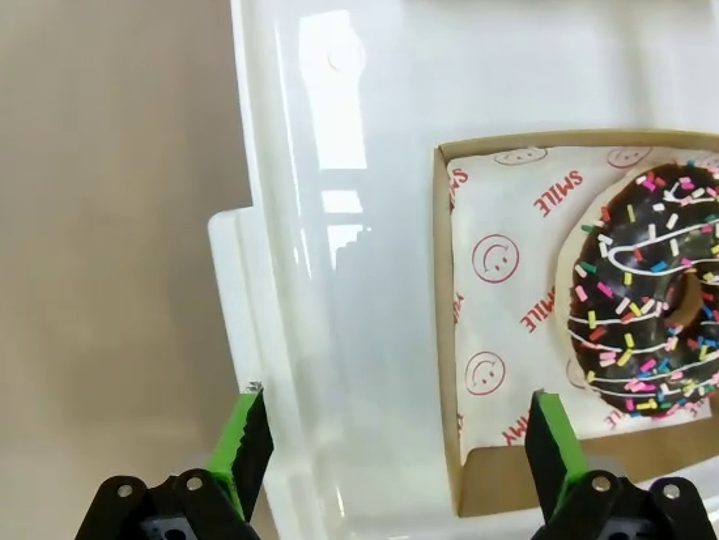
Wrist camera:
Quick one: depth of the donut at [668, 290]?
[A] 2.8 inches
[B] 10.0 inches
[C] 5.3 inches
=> C
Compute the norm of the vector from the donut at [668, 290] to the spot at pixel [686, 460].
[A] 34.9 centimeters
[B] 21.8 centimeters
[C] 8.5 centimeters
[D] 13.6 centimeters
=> C
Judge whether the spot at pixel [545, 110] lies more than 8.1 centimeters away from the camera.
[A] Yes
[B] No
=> A
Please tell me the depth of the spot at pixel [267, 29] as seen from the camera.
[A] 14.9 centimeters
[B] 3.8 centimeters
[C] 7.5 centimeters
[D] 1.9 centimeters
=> A
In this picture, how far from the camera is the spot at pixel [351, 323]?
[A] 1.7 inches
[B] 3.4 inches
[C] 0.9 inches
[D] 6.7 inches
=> D
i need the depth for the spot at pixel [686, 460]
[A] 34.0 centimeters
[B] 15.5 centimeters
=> B
